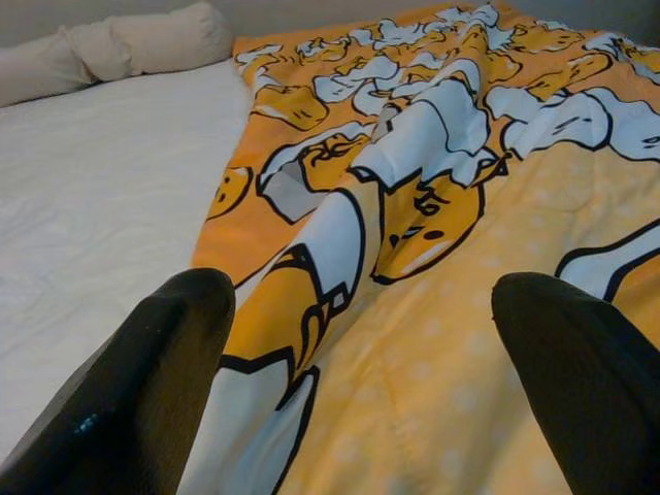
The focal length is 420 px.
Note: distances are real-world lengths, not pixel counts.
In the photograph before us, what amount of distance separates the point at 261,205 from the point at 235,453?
10.36 inches

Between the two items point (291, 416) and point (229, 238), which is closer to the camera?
point (291, 416)

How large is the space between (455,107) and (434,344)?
12.72 inches

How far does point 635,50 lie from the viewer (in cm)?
62.2

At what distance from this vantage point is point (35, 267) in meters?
0.413

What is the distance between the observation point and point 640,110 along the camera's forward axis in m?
0.423

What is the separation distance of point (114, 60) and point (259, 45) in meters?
0.361

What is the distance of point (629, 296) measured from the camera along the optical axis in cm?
25.2

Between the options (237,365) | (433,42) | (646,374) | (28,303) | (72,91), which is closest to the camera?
(646,374)

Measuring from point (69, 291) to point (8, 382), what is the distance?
9.5cm

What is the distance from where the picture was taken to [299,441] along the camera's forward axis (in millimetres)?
210

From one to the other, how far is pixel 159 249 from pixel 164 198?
107 mm

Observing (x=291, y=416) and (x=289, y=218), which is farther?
(x=289, y=218)

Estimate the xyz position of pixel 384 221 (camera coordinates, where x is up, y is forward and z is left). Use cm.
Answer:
(2.3, 31.0, -3.6)

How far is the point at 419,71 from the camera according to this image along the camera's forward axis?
668mm

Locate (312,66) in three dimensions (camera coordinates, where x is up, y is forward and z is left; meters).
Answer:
(0.371, 0.825, 0.046)

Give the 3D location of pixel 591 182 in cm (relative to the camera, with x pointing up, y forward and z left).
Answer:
(5.6, 32.5, -20.1)

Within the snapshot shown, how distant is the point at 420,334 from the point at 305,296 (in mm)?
69

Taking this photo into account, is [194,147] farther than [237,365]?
Yes

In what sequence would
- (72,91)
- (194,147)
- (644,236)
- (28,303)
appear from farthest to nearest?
1. (72,91)
2. (194,147)
3. (28,303)
4. (644,236)

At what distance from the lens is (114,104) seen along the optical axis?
85.5cm

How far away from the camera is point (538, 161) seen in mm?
351

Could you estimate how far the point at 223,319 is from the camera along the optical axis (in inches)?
3.88
